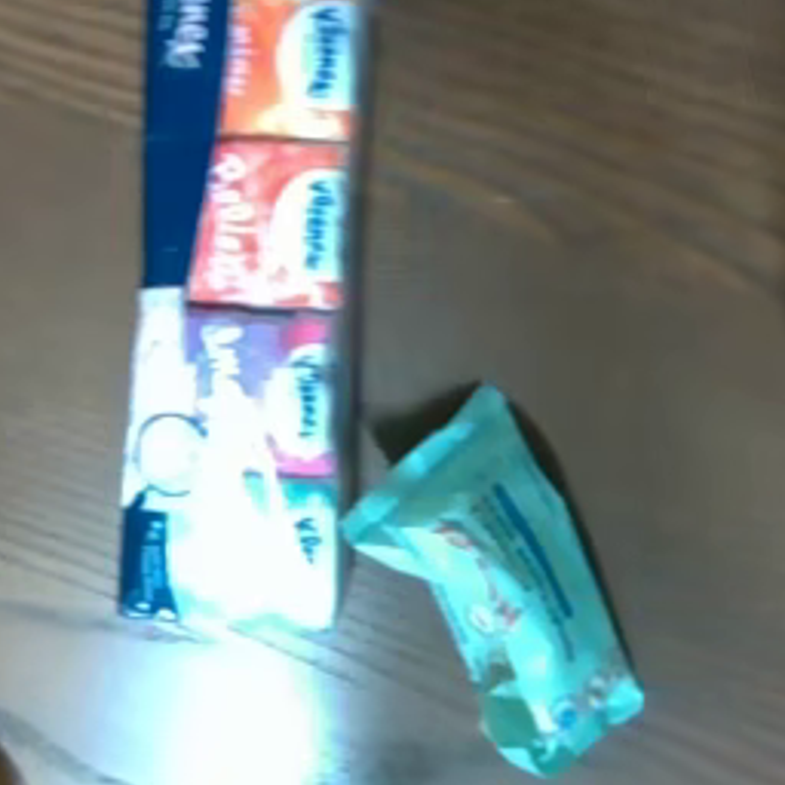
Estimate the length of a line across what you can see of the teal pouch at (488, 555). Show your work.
Real span ≈ 12.1 cm
Endpoints: (415, 452), (609, 727)
Apparent span = √((609 − 415)² + (727 − 452)²) = 337 px
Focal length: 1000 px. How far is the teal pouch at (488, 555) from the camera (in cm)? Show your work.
Distance = focal length × real span ÷ apparent span = 1000 × 12.1 ÷ 337 = 35.9 cm
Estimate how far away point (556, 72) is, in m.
0.38
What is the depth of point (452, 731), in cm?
37.6
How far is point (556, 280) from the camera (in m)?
0.38
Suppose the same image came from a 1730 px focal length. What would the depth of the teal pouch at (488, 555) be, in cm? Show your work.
Distance = focal length × real span ÷ apparent span = 1730 × 12.1 ÷ 337 = 62.1 cm
